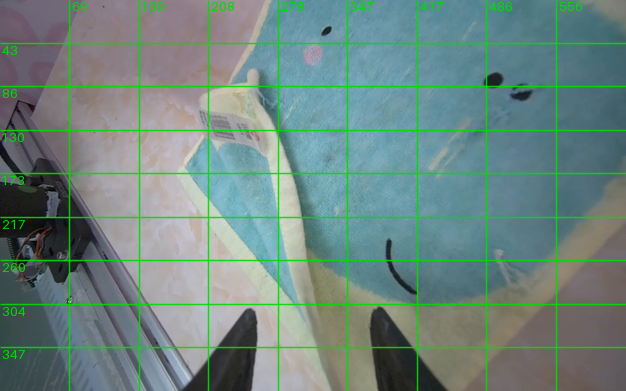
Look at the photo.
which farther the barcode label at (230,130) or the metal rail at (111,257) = metal rail
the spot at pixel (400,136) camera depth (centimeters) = 13.5
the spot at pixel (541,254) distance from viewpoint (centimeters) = 10.4
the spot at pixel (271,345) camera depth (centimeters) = 15.3
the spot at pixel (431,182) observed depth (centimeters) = 12.3
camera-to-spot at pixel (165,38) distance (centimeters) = 26.0
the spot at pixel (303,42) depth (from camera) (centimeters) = 17.0
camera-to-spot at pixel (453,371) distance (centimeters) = 11.2
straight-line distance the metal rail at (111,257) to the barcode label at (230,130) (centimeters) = 21.6
